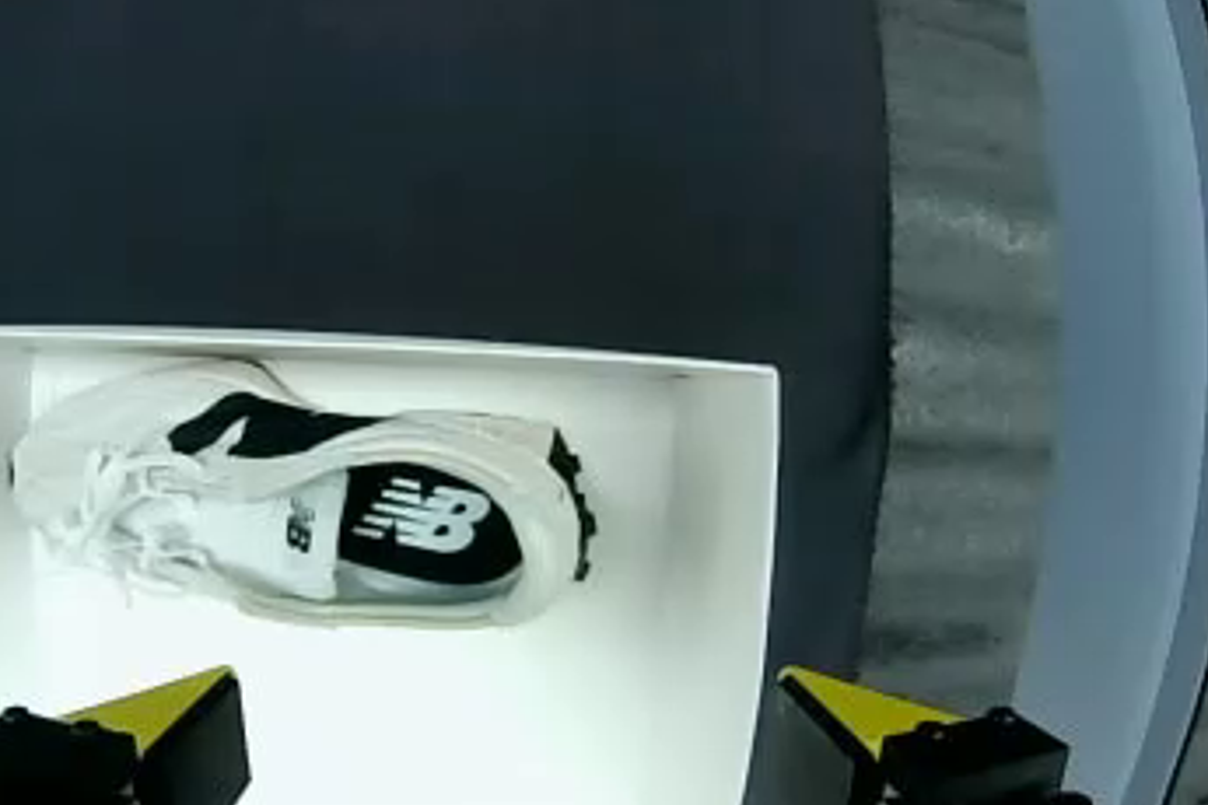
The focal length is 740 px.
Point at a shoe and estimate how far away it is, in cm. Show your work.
Position in the image: (187, 481)
Edge pixels: (277, 618), (319, 412)
Span in the image = √((319 − 277)² + (618 − 412)²) = 210 px
Real span ≈ 8.9 cm
Distance from the camera = focal length × real span ÷ span in the image = 740 × 8.9 ÷ 210 = 31.4 cm
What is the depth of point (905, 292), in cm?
35.8
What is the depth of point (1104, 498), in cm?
35.9
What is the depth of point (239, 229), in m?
0.367
